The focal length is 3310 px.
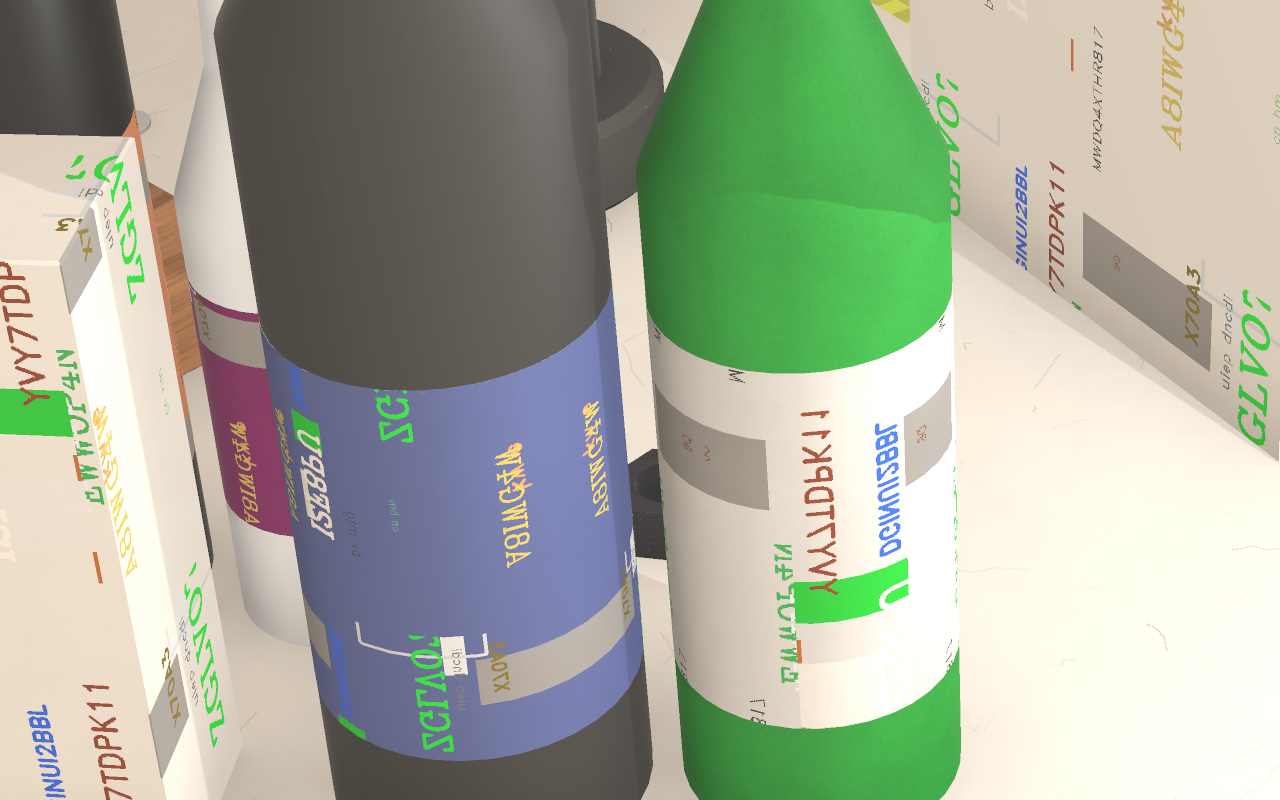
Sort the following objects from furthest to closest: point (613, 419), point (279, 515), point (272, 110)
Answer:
point (279, 515) > point (613, 419) > point (272, 110)

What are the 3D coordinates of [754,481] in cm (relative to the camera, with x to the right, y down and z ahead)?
(2.8, 2.0, 80.9)

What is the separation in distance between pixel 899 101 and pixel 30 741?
28.0cm

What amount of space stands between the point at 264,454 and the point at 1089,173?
0.941 ft

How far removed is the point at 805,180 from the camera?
0.765 meters

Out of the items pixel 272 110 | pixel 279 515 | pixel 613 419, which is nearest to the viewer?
pixel 272 110

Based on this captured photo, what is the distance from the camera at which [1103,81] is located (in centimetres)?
101.5

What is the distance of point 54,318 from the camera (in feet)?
2.538

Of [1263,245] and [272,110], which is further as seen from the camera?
[1263,245]

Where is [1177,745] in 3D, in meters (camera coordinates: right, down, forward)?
(0.146, 0.094, 0.896)

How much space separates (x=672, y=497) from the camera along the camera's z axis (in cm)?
83.6

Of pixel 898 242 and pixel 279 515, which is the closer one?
pixel 898 242

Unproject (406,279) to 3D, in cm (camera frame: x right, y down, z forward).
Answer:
(-5.4, -2.8, 76.7)

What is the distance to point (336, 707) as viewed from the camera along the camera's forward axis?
2.832ft

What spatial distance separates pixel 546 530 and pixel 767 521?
5.5cm

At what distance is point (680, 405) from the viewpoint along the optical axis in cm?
81.2

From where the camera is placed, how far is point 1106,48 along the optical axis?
3.305ft

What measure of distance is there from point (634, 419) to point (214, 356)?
0.574ft

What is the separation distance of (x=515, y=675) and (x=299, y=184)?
0.487 feet

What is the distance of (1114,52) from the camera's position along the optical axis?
1.004m

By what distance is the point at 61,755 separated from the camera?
85.4 centimetres

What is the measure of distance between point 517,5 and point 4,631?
21.4 cm
